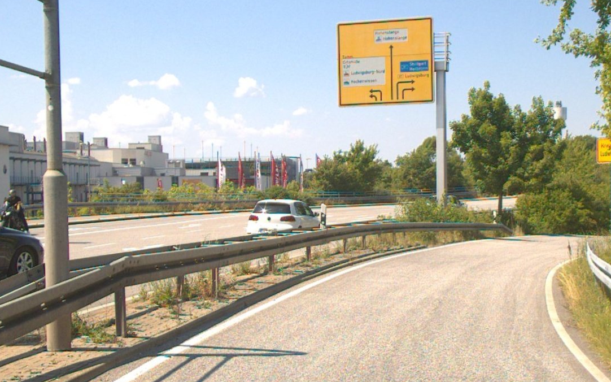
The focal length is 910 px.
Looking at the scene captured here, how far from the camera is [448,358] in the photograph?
9.34m

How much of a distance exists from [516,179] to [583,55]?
31759 millimetres

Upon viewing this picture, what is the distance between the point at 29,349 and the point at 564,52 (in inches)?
403

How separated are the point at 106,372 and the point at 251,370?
4.38ft

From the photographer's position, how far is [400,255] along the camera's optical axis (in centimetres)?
2618

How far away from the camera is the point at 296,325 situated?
37.4 ft

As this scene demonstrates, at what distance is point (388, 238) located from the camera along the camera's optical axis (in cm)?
3075

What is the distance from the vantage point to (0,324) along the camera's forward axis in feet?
22.9

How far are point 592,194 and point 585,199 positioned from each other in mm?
1690

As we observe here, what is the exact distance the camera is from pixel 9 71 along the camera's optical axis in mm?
7695

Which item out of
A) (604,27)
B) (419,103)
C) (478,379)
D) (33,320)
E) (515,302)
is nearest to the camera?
(33,320)

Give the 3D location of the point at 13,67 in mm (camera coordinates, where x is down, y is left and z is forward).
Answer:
(-991, 2461, 7770)

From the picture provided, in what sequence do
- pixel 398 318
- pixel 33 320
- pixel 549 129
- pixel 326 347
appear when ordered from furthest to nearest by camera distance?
pixel 549 129 > pixel 398 318 > pixel 326 347 > pixel 33 320

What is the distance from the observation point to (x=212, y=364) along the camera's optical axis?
335 inches

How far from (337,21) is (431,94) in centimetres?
516

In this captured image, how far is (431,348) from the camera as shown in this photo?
389 inches

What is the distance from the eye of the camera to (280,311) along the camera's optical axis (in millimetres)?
12947

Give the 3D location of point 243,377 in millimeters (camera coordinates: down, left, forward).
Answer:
(1555, 538, 7961)

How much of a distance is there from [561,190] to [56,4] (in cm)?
5514

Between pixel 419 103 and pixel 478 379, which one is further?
pixel 419 103

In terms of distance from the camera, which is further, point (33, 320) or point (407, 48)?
point (407, 48)

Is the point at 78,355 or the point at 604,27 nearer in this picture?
the point at 78,355

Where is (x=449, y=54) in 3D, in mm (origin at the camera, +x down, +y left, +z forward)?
(-5636, -6223, 39433)
